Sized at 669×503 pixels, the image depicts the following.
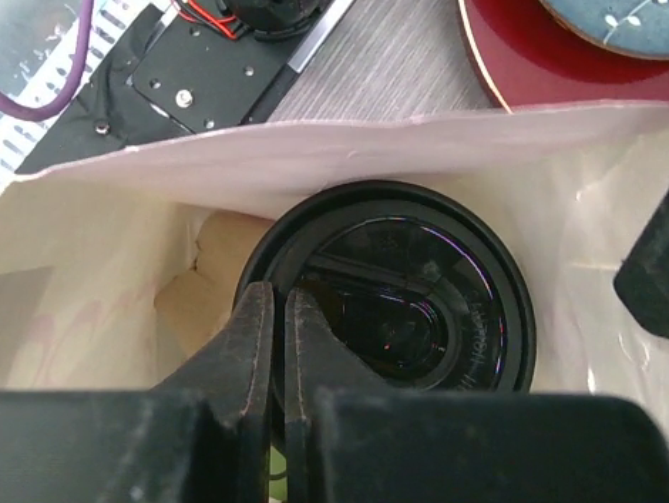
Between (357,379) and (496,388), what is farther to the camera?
(496,388)

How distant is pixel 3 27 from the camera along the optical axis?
1.043 ft

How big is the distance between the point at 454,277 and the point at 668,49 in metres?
0.295

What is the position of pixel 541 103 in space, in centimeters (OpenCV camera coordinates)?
(13.1, -9.4, 36.1)

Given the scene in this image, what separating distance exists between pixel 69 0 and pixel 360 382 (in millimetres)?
338

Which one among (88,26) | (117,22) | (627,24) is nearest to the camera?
(88,26)

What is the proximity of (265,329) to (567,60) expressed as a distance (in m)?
0.335

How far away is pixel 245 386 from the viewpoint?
81 millimetres

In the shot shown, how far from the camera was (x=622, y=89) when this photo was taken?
0.375 metres

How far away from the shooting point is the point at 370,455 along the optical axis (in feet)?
0.108

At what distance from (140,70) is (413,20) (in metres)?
0.175

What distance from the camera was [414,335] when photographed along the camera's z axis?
153mm

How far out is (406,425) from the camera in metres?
0.034

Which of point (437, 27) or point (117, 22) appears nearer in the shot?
point (117, 22)

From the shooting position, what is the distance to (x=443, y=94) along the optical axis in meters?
0.361

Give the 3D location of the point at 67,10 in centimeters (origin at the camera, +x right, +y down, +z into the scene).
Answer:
(-16.3, -14.7, 32.4)

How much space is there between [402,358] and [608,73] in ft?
1.011

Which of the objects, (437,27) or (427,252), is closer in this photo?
(427,252)

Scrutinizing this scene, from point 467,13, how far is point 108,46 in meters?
0.222

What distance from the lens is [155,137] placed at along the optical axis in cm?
33.1

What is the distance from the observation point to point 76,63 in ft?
0.968

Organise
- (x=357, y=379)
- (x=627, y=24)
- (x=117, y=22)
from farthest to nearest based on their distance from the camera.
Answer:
(x=627, y=24) → (x=117, y=22) → (x=357, y=379)

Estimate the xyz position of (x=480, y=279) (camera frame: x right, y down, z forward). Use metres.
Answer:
(0.040, 0.008, 0.156)
